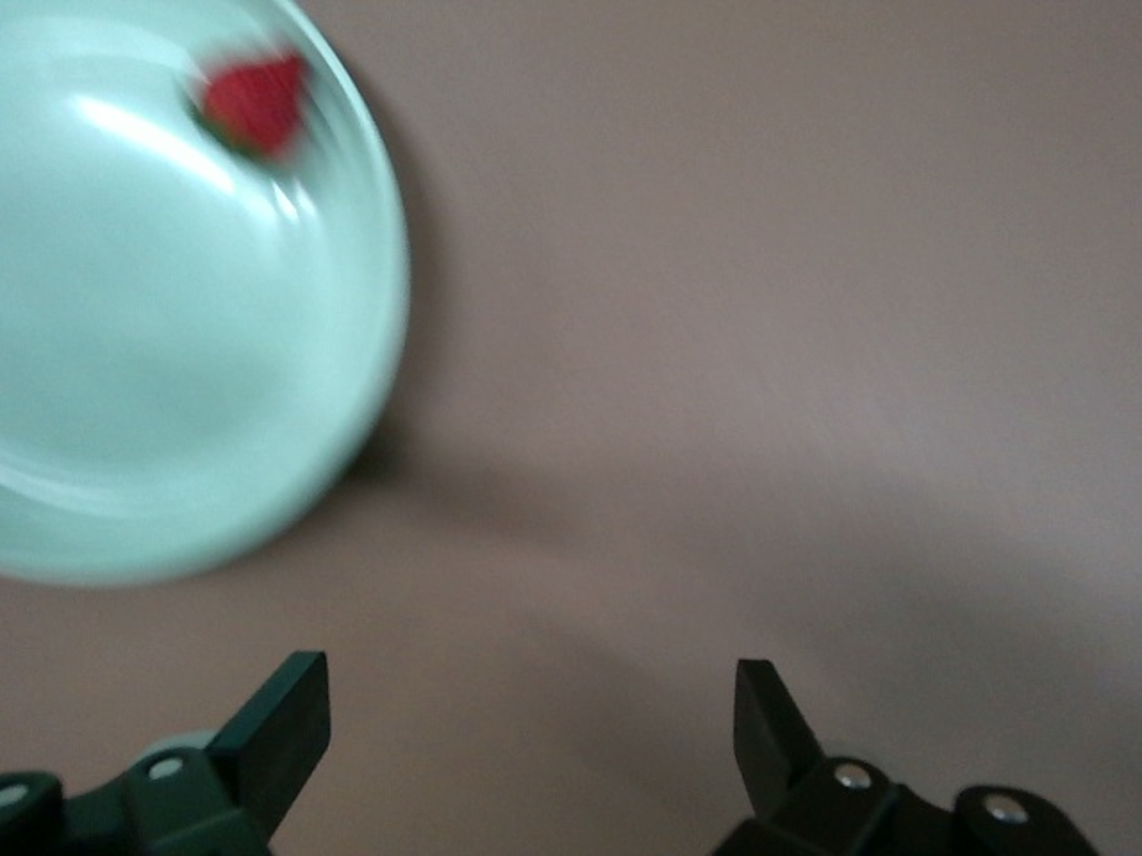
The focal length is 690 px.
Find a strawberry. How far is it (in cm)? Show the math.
Position in the image: (247, 106)
Edge pixels: (200, 95), (301, 108)
Span in pixels = √((301 − 200)² + (108 − 95)²) = 102 px
Actual span ≈ 2.8 cm
Distance from the camera = focal length × actual span ÷ span in pixels = 690 × 2.8 ÷ 102 = 18.9 cm
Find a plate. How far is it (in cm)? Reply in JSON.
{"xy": [204, 302], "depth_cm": 22.2}
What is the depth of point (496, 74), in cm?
22.2
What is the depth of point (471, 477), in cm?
24.1
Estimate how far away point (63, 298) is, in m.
0.219
